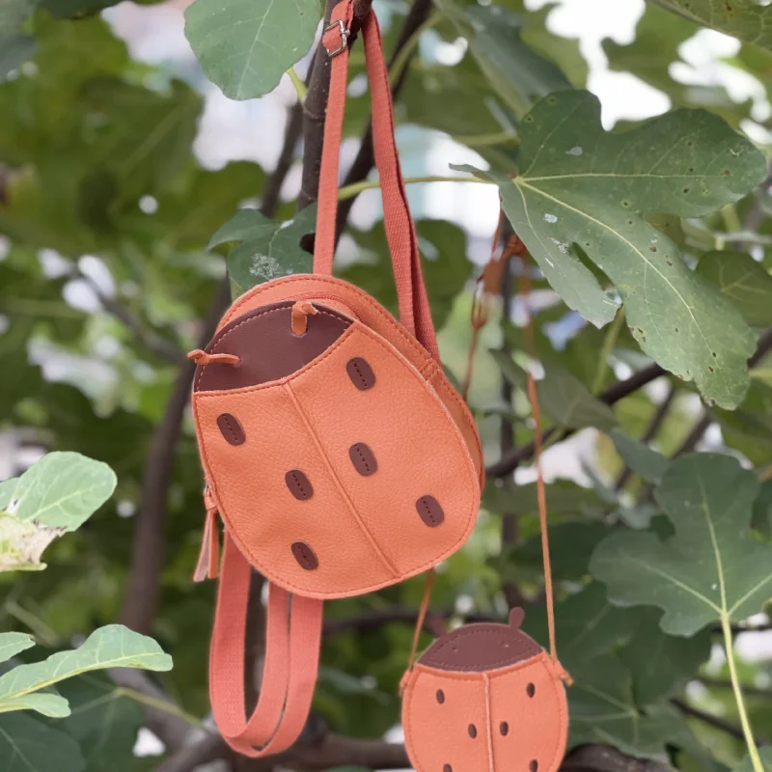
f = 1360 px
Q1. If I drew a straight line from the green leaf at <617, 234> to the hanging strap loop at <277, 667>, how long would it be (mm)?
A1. roughly 418 millimeters

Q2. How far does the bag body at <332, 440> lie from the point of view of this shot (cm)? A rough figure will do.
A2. roughly 94 centimeters

